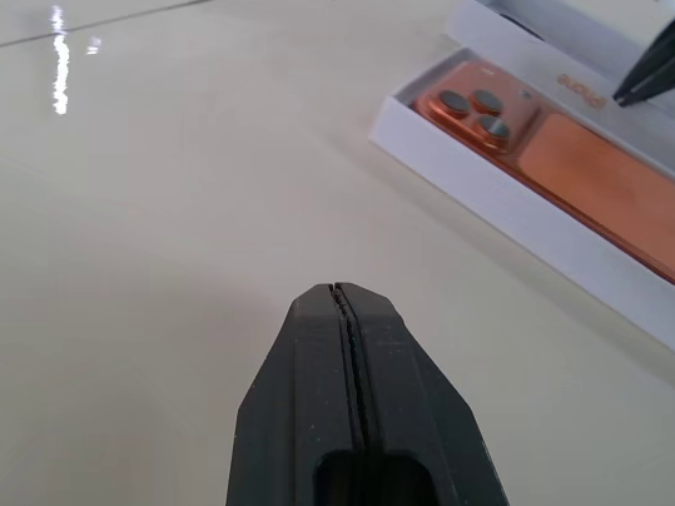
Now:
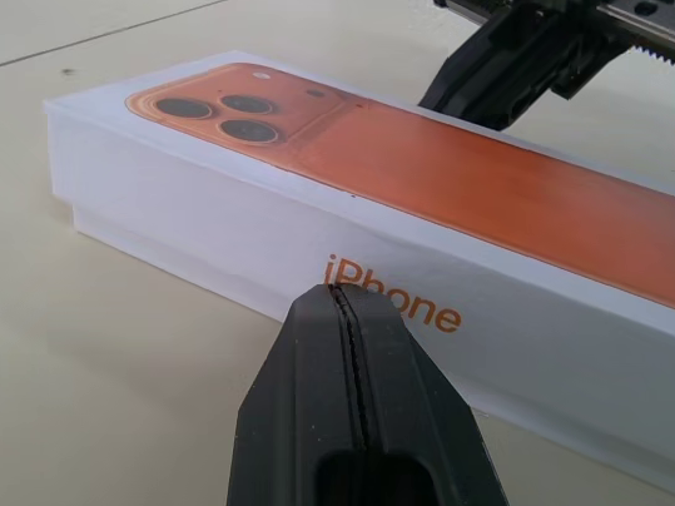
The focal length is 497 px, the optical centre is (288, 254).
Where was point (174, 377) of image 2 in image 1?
[429, 210]
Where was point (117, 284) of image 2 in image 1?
[390, 152]
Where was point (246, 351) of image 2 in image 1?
[465, 209]
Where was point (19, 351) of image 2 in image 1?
[347, 172]
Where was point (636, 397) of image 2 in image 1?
out of view
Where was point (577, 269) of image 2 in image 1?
out of view
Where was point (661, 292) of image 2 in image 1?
out of view
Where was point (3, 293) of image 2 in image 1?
[329, 139]
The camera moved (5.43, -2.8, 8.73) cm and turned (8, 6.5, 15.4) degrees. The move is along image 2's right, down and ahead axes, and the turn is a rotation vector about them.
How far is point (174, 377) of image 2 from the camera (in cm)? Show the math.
Same point in image 1: (429, 210)
Lens distortion: small
Corrected for the turn = (429, 210) rotated by (-8, -6.5, -15.4) degrees = (363, 252)
Shift in x = 363 - 174 = 189 px
Pixels from centre = 363 - 288 = 75 px
Depth = (focal length · move right - pixels from centre · move ahead) / shift = (497 · 5.43 - 75 · 8.73) / 189 = (2698.71 - 654.75) / 189 = 2043.96 / 189 = 10.8 cm
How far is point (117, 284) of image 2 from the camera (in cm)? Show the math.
Same point in image 1: (390, 152)
Lens distortion: small
Corrected for the turn = (390, 152) rotated by (-8, -6.5, -15.4) degrees = (311, 208)
Shift in x = 311 - 117 = 194 px
Pixels from centre = 311 - 288 = 23 px
Depth = (focal length · move right - pixels from centre · move ahead) / shift = (497 · 5.43 - 23 · 8.73) / 194 = (2698.71 - 200.79) / 194 = 2497.92 / 194 = 12.9 cm
